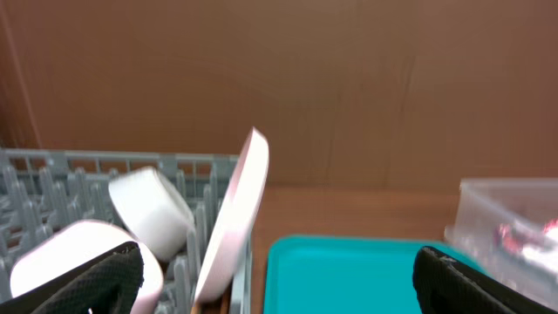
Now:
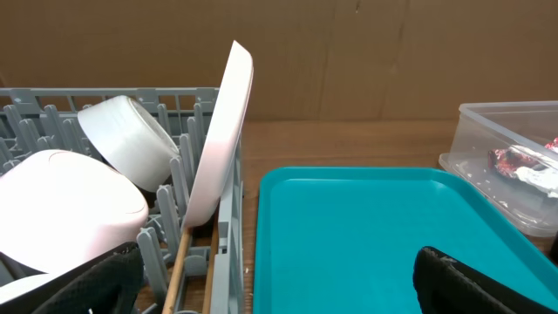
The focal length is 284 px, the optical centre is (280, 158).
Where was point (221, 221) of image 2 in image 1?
[233, 300]
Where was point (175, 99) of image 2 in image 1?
[193, 167]
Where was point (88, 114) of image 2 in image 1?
[118, 184]
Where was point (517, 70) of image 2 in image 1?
[515, 145]
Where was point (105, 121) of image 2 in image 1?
[133, 193]
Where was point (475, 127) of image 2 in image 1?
[477, 204]
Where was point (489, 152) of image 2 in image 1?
[493, 229]
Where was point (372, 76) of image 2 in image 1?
[377, 147]
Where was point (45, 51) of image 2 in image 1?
[81, 119]
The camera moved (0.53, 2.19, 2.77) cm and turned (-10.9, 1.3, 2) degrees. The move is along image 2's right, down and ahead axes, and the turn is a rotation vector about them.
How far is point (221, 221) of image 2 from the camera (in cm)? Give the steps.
Same point in image 1: (233, 300)
Lens distortion: small
Without the rotation = (233, 300) rotated by (10.9, -1.3, -2) degrees = (234, 240)
Parallax in y = 240 − 221 = 19 px
Pixels from centre = 240 − 158 = 82 px
Depth = (focal length × move down − pixels from centre × move ahead) ÷ parallax = (284 × 2.19 − 82 × 2.77) ÷ 19 = (621.96 − 227.14) ÷ 19 = 394.82 ÷ 19 = 20.8 cm
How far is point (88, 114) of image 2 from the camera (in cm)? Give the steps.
Same point in image 1: (118, 184)
Lens distortion: small
Without the rotation = (118, 184) rotated by (10.9, -1.3, -2) degrees = (110, 136)
Parallax in x = 110 − 88 = 22 px
Pixels from centre = 110 − 280 = -170 px
Depth = (focal length × move right − pixels from centre × move ahead) ÷ parallax = (284 × 0.53 − (-170) × 2.77) ÷ 22 = (150.52 − (-470.9)) ÷ 22 = 621.42 ÷ 22 = 28.2 cm
